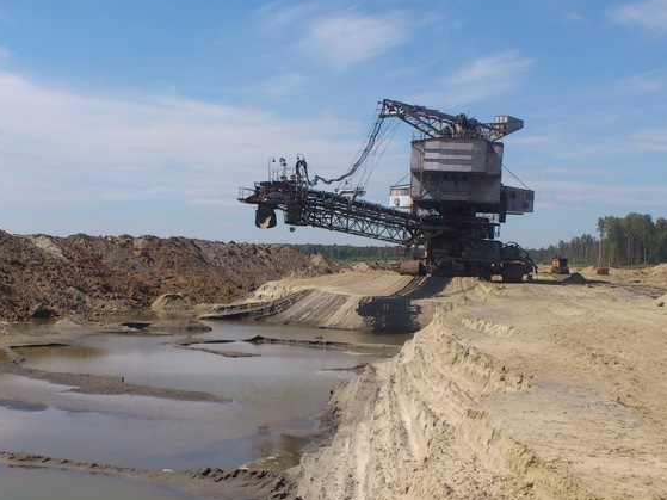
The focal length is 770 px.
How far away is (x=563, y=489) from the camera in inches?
257

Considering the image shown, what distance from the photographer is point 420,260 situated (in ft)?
139

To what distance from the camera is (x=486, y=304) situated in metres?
26.4

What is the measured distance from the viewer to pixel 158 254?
228ft

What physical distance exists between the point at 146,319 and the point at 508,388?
3975 cm

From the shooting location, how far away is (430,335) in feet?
69.1

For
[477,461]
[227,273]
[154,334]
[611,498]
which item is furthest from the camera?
[227,273]

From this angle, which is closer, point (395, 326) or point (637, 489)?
point (637, 489)

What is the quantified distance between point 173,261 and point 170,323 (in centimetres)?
2546

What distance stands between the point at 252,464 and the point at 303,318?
96.1 ft

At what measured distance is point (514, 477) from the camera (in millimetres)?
7338

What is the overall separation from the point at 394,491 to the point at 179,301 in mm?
47895

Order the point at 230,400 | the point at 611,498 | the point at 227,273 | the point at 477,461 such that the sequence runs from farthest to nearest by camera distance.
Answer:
the point at 227,273 → the point at 230,400 → the point at 477,461 → the point at 611,498

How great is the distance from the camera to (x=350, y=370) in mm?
28482

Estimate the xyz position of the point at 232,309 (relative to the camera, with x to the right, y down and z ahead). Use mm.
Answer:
(-6497, 3823, 48568)

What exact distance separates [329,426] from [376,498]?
334 inches

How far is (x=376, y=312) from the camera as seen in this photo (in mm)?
40856

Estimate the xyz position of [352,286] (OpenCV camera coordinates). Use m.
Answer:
(1.11, 2.22, 45.78)

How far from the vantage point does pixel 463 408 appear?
36.6 ft

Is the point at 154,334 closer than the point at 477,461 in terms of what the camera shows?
No

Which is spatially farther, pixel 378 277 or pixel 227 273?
pixel 227 273

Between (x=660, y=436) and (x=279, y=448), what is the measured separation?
996 centimetres

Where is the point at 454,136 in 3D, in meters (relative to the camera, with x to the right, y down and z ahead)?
(6.03, -5.70, 39.23)
